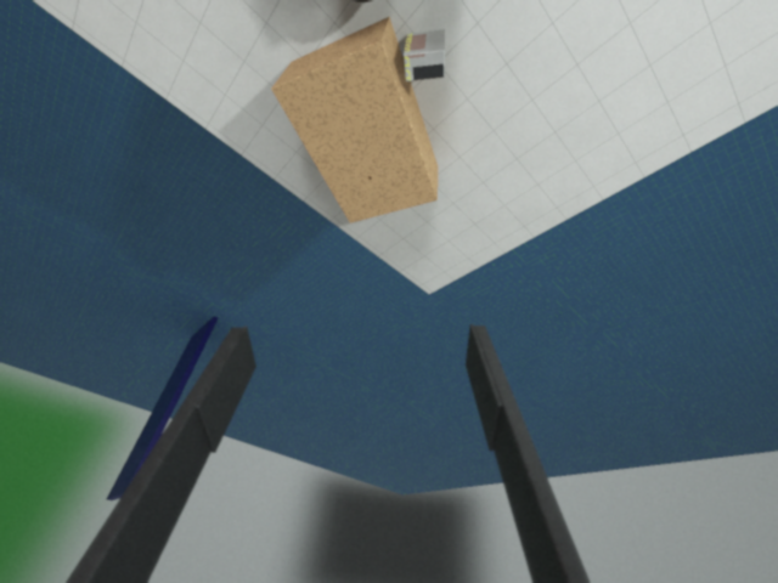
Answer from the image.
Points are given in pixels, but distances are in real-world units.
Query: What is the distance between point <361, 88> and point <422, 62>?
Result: 5.6 centimeters.
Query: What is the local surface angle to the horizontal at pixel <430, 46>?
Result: 89 deg.
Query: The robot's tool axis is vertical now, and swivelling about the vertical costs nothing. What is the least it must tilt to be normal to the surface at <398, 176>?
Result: 0 deg.
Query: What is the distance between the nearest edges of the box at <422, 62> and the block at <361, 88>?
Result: 0.6 centimeters.
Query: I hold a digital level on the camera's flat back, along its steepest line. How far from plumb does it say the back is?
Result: 40 deg.
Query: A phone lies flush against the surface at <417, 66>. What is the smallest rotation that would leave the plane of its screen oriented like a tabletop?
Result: 0 deg.
